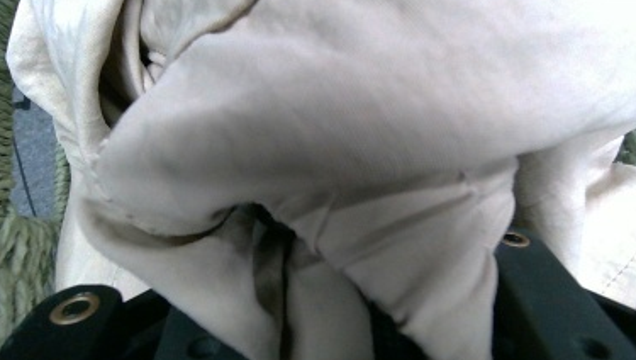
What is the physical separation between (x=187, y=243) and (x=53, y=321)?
0.024m

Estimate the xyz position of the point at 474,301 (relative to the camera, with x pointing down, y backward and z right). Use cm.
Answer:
(2.0, -6.0, 2.6)

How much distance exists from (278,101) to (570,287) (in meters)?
0.059

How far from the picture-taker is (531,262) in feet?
0.227

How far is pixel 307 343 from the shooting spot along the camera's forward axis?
6.4cm

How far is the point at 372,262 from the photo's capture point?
59mm

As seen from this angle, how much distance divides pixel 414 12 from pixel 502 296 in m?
0.050

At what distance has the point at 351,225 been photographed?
59 millimetres

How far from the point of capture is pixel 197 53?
2.21 inches

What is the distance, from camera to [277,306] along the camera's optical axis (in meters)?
0.067

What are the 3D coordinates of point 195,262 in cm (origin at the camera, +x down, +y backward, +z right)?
(1.4, -6.4, -2.1)

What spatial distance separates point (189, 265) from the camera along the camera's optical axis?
64 millimetres

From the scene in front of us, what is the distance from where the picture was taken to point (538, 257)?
71mm

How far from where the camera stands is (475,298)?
60mm

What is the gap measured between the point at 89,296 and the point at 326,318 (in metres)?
0.043

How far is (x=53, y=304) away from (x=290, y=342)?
42 millimetres

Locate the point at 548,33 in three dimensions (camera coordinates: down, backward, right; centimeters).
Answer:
(-2.2, -5.6, 3.5)
